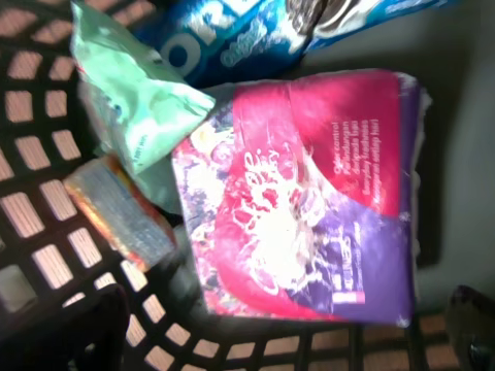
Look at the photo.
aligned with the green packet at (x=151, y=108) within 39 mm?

No.

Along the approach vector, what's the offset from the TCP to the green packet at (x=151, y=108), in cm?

8.0 cm or so.

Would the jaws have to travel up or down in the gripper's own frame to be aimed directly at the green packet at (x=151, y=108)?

You'd move up.

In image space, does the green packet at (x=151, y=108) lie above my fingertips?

Yes.

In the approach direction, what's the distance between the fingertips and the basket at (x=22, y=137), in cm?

Estimated 12.2 cm.

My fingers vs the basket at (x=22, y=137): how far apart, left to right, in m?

From here, 0.159 m left.

